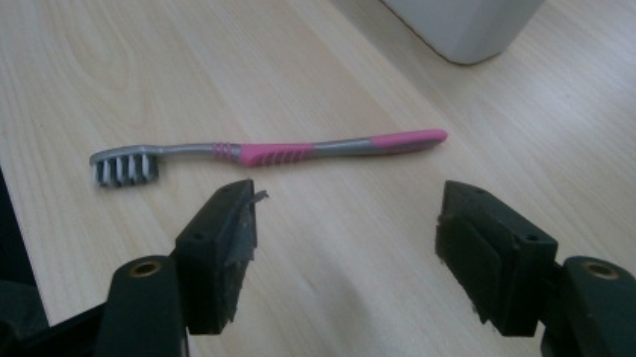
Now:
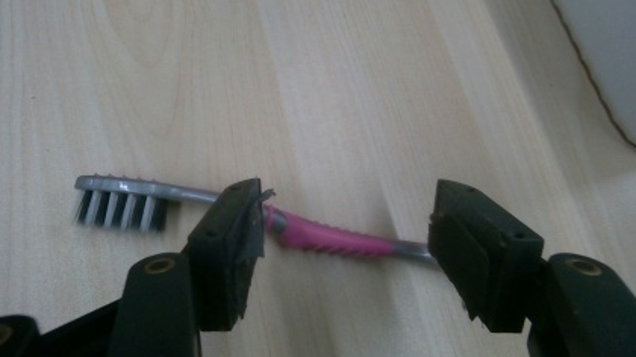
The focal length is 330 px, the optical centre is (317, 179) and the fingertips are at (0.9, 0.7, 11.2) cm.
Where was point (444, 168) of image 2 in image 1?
[338, 102]
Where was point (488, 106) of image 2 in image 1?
[356, 62]
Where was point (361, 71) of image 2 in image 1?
[266, 61]
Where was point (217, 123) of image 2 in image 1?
[176, 110]
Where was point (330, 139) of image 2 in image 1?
[257, 103]
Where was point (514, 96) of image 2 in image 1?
[370, 53]
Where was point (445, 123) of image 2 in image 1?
[331, 77]
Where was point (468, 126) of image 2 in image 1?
[346, 76]
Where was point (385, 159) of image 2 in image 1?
[297, 106]
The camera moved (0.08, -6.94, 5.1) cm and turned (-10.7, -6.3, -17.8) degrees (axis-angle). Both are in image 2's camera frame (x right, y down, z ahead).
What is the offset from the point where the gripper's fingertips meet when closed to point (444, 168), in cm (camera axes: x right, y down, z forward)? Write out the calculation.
In image 1: (338, 102)
Lens distortion: small
Corrected for the turn = (338, 102) rotated by (10.7, 6.3, 17.8) degrees = (411, 49)
Parallax in y = 49 − 168 = -119 px
Pixels from centre = 49 − 179 = -130 px
Depth = (focal length × move down − pixels from centre × move ahead) / parallax = (330 × (-6.94) − (-130) × 5.1) / (-119) = (-2290.2 − (-663)) / (-119) = -1627.2 / (-119) = 13.7 cm
Right of the camera = (x − centre x) × depth / focal length = (444 − 317) × 13.7 / 330 = 5.3 cm
Down from the camera = (y − centre y) × depth / focal length = (168 − 179) × 13.7 / 330 = -0.5 cm
From the fingertips = (right, down, depth) − fingertips = (5.3, -0.5, 13.7) − (0.9, 0.7, 11.2) = (4.4, -1.2, 2.5) cm
Between the fingers? no
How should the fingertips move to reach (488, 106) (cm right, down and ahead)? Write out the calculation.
In image 1: (356, 62)
Lens distortion: small
Corrected for the turn = (356, 62) rotated by (10.7, 6.3, 17.8) degrees = (446, 10)
Parallax in y = 10 − 106 = -96 px
Pixels from centre = 10 − 179 = -169 px
Depth = (focal length × move down − pixels from centre × move ahead) / parallax = (330 × (-6.94) − (-169) × 5.1) / (-96) = (-2290.2 − (-861.9)) / (-96) = -1428.3 / (-96) = 14.9 cm
Right of the camera = (x − centre x) × depth / focal length = (488 − 317) × 14.9 / 330 = 7.7 cm
Down from the camera = (y − centre y) × depth / focal length = (106 − 179) × 14.9 / 330 = -3.3 cm
From the fingertips = (right, down, depth) − fingertips = (7.7, -3.3, 14.9) − (0.9, 0.7, 11.2) = (6.8, -4.0, 3.7) cm
Between the fingers? no
